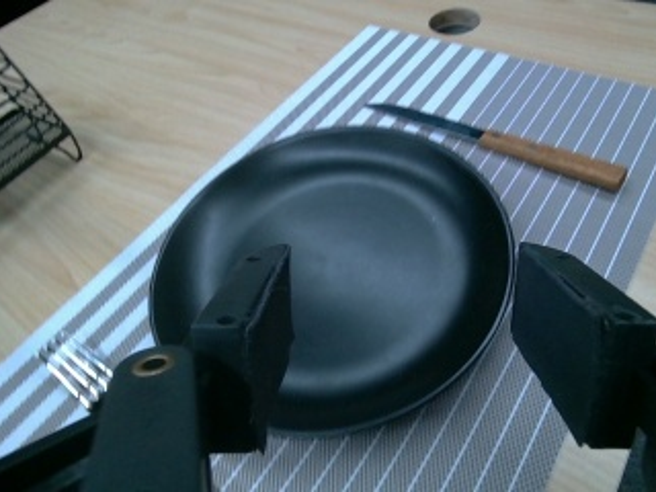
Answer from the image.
Query: Guess how far the plate @ (343,255) is from the lens. Measure in millimeters.
Result: 285 mm
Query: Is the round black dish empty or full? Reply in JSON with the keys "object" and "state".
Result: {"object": "round black dish", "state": "empty"}
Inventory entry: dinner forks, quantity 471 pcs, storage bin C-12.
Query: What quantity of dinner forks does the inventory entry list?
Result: The entry lists 471 pcs of dinner forks.
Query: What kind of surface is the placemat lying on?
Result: A light wood-grain tabletop
Query: Point (437,406) to the plate @ (343,255), how far in millimeters?
Result: 108 mm
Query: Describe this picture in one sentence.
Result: A black gripper is positioned over an empty black plate on a grey and white striped placemat, with a fork on one side and a wooden-handled knife on the other.
